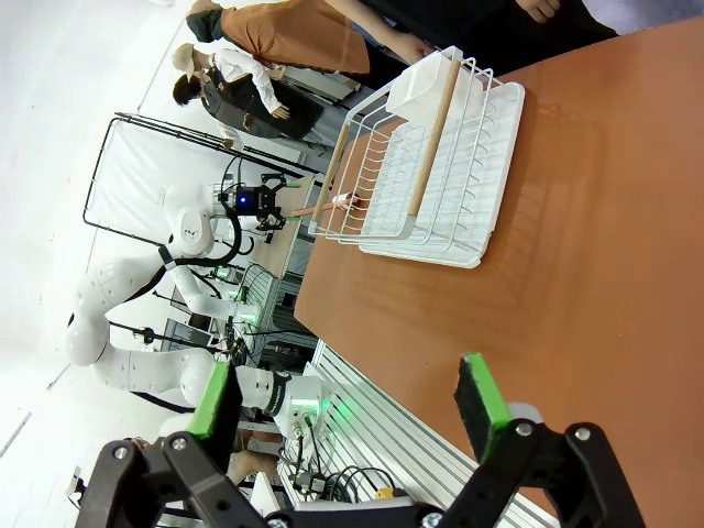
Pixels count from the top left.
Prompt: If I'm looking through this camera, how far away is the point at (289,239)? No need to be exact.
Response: about 212 cm

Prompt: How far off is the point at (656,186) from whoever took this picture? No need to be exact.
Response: about 33 cm

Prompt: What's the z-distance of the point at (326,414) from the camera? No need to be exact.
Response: about 102 cm

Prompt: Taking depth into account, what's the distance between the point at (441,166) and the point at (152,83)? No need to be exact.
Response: about 336 cm

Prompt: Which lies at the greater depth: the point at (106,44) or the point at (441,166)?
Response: the point at (106,44)

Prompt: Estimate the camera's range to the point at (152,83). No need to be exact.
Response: about 300 cm

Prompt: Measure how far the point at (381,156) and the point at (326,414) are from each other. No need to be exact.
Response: about 69 cm

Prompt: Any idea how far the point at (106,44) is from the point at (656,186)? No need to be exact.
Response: about 408 cm

